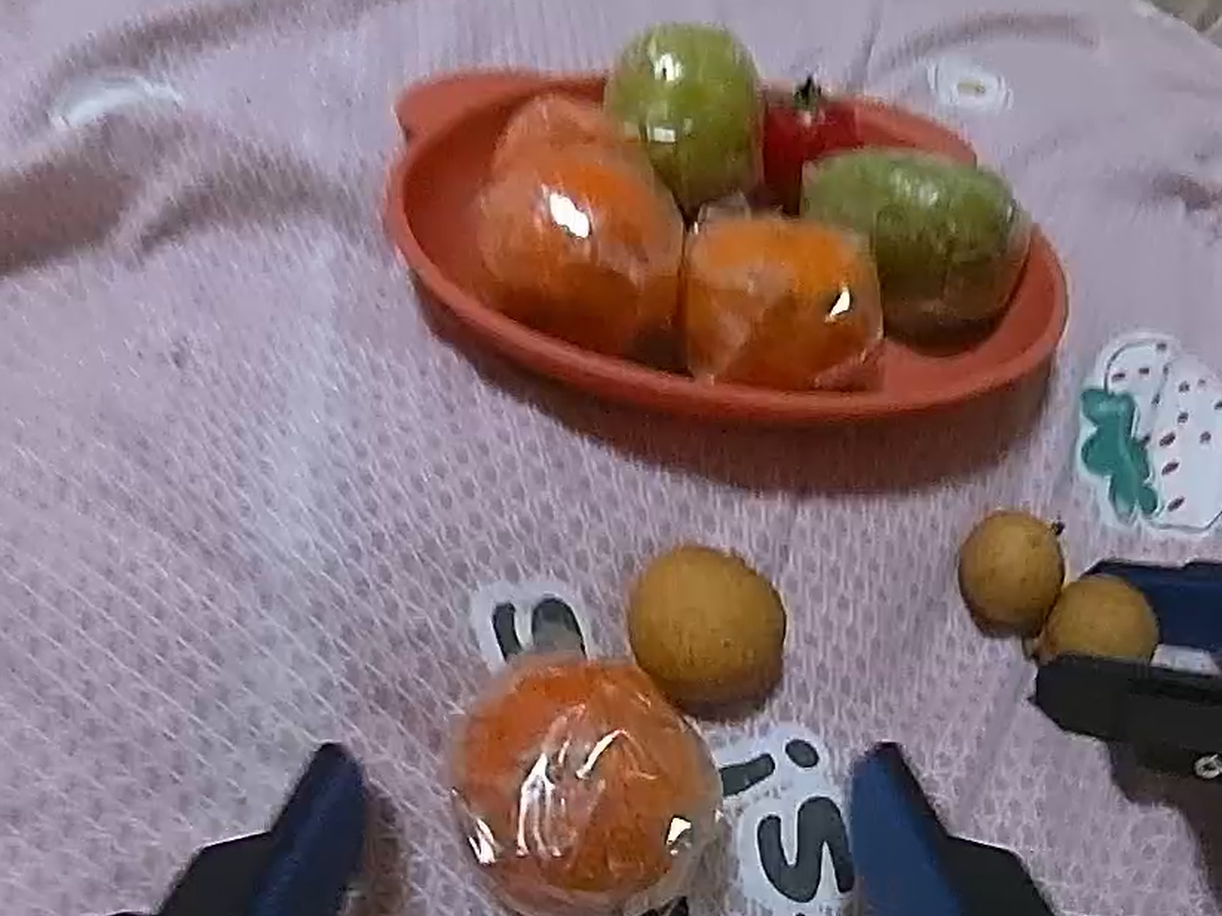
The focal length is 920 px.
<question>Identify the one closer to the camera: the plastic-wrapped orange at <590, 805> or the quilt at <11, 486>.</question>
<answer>The plastic-wrapped orange is nearer the lens.</answer>
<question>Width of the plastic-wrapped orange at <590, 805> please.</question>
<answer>I'd say 3.5 centimetres.</answer>
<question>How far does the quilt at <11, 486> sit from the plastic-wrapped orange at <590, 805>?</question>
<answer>11.4 centimetres or so.</answer>
